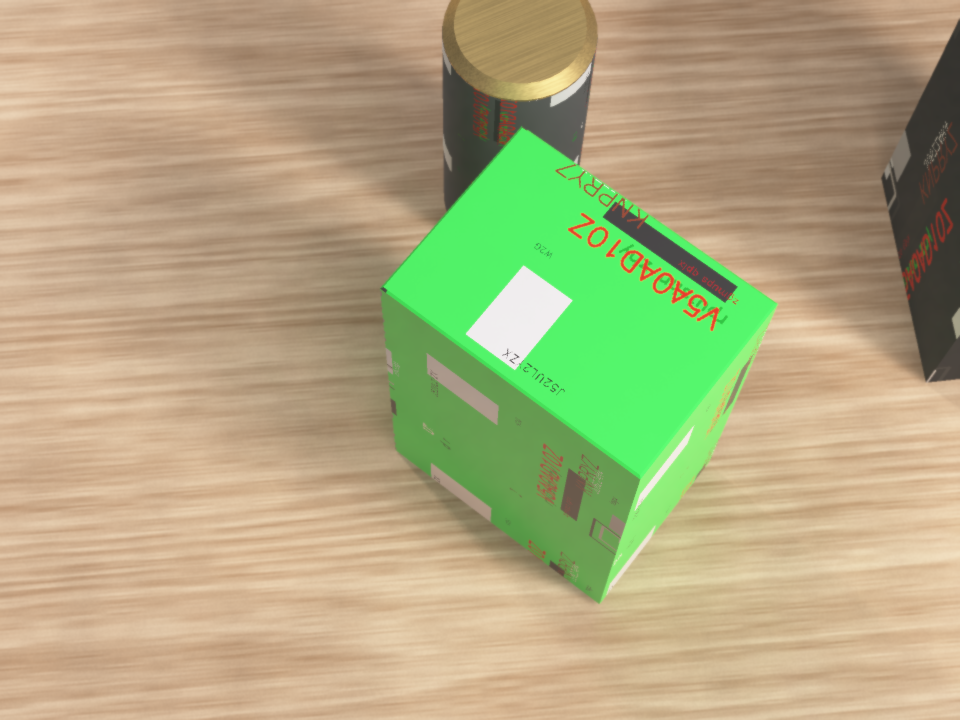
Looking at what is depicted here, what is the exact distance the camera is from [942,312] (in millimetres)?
679

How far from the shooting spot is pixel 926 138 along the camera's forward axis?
0.68 metres

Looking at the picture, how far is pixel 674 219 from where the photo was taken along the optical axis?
734 millimetres

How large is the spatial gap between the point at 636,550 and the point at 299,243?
186 millimetres

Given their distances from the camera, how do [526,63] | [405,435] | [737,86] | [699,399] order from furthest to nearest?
[737,86] > [405,435] > [526,63] > [699,399]

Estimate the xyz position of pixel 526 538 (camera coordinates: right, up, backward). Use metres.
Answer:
(0.017, -0.066, -0.670)

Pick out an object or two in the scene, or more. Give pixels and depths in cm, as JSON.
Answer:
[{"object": "box", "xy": [564, 360], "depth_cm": 54.0}]

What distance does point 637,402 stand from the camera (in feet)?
1.76

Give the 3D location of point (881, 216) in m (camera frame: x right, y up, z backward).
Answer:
(0.163, 0.058, -0.736)

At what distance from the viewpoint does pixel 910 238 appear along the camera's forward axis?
2.328 ft

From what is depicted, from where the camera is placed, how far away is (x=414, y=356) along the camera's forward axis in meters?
0.58

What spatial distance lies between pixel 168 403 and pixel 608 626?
19.0 centimetres

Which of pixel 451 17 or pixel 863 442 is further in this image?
pixel 863 442

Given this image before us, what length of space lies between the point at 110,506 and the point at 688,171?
0.879 feet

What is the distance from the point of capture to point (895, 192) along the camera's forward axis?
723 millimetres

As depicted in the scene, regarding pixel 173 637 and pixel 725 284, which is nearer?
pixel 725 284

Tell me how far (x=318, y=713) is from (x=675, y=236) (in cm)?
23.1

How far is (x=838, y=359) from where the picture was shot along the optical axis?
71.3cm
